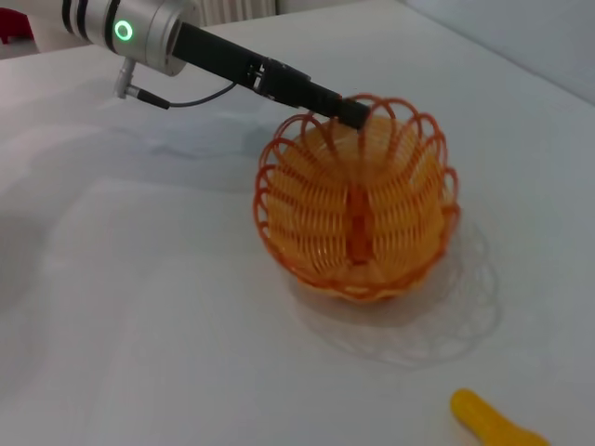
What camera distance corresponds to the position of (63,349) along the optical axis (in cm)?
31.5

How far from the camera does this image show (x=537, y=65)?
58.9 cm

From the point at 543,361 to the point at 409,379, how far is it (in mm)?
72

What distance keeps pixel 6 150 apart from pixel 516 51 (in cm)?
51.9

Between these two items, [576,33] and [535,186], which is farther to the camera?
[576,33]

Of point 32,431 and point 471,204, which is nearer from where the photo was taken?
point 32,431

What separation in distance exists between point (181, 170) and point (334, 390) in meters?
0.246

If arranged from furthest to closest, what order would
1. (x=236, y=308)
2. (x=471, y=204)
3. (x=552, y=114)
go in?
(x=552, y=114) → (x=471, y=204) → (x=236, y=308)

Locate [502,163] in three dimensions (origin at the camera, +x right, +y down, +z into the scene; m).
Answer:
(0.159, -0.048, 0.452)

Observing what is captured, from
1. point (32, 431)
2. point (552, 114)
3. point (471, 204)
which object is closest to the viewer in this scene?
point (32, 431)

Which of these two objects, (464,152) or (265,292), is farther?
(464,152)

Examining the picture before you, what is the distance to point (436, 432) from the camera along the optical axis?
0.267 metres

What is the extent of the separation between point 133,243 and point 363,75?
328mm

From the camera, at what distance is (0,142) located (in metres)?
0.510

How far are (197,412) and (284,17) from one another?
613 mm

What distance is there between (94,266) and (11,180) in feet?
0.477

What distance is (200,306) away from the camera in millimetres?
338

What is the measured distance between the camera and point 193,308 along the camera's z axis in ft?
1.106

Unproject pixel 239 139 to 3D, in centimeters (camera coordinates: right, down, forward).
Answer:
(-5.7, -7.5, 49.9)

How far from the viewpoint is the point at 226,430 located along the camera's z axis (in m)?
0.272

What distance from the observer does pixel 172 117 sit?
539mm

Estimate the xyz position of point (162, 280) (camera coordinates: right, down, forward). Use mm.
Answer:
(-90, 35, 358)

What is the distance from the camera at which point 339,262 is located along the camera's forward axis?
1.143ft
